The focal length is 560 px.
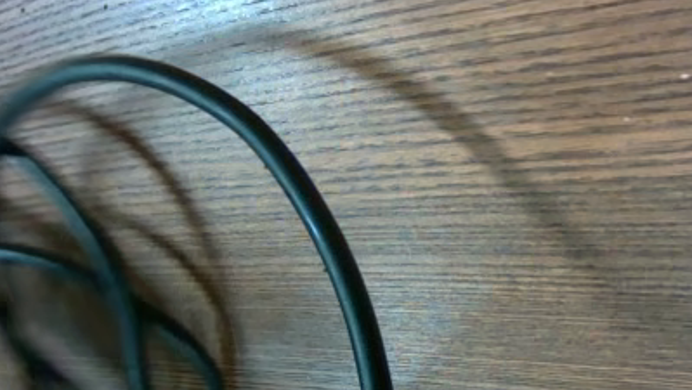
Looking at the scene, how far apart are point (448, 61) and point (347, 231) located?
0.170ft

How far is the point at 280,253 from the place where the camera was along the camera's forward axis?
16.1 cm

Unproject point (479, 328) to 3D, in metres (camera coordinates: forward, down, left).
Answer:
(0.144, 0.035, -0.035)

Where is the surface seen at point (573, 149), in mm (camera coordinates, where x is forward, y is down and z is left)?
(119, -10, -49)

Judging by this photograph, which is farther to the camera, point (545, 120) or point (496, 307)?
point (496, 307)

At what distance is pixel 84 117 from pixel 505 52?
4.81 inches

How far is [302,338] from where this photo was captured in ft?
0.557

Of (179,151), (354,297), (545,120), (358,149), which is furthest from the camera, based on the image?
(179,151)

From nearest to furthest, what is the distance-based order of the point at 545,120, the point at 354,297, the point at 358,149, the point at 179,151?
the point at 354,297, the point at 545,120, the point at 358,149, the point at 179,151

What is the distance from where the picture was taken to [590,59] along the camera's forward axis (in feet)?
0.364

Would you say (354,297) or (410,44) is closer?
(354,297)

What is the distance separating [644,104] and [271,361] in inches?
5.10

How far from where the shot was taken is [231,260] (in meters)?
0.169

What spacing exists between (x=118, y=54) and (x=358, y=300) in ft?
0.353

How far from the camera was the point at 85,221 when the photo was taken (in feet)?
0.614

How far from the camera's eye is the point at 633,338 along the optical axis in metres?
0.128

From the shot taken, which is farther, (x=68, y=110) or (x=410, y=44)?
(x=68, y=110)

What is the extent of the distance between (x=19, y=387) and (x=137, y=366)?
0.261 ft

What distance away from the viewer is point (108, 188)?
17.8cm

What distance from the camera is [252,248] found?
0.165 meters

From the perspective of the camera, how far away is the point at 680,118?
108 mm

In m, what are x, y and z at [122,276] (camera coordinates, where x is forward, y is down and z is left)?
(0.190, 0.027, 0.073)

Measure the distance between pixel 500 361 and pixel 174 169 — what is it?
0.346ft
